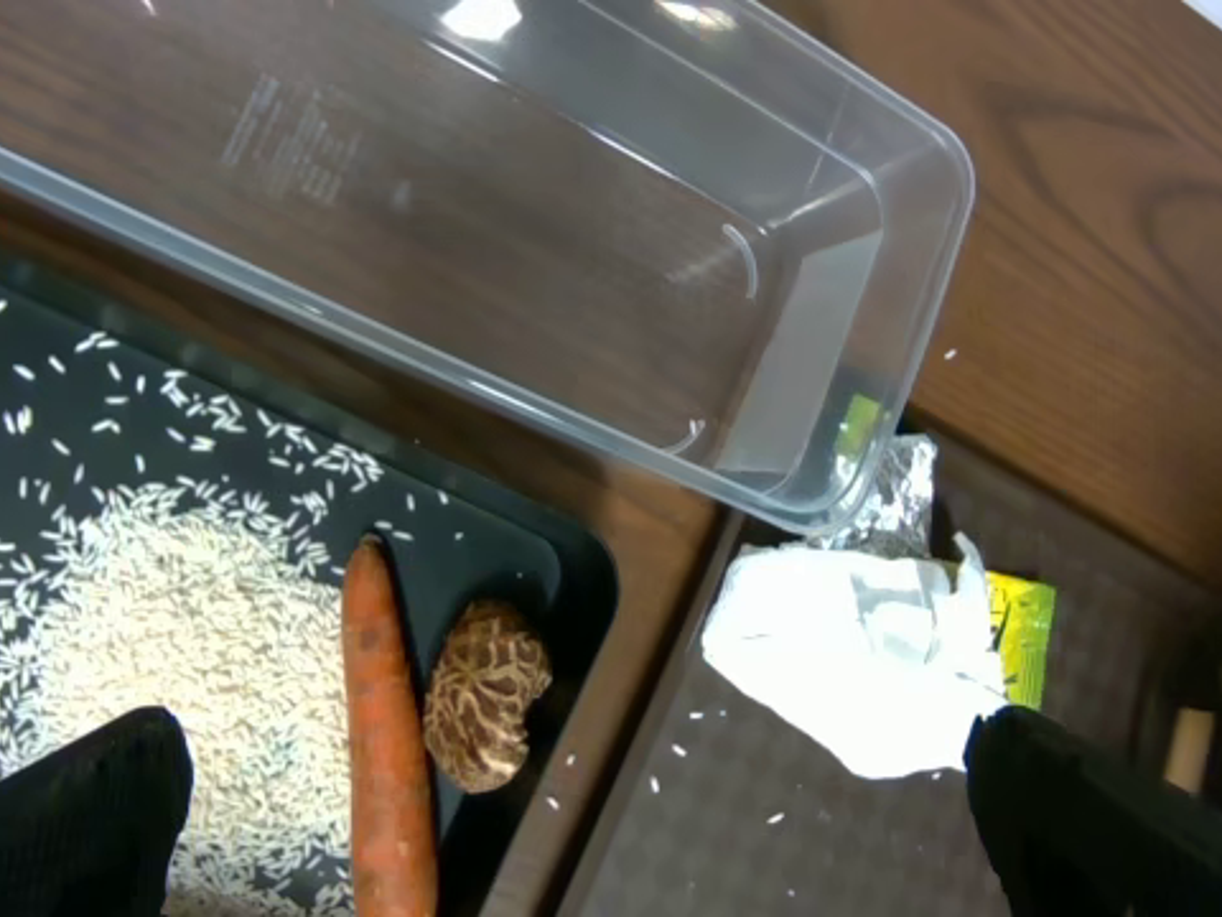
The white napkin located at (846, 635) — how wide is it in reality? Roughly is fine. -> 0.11 meters
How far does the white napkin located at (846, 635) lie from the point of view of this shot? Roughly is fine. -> 0.31 meters
